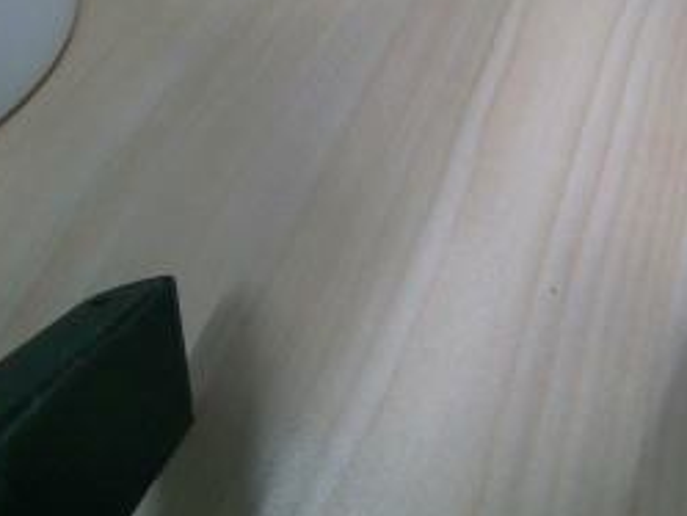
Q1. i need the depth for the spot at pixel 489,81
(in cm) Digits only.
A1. 12.4

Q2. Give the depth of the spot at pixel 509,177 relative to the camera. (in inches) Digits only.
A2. 4.4

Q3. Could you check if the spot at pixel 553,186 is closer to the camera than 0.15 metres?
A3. yep

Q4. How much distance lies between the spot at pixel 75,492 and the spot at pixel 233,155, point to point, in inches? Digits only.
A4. 2.9

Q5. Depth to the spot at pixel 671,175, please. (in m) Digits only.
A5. 0.109

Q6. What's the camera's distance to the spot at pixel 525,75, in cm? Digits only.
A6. 12.4

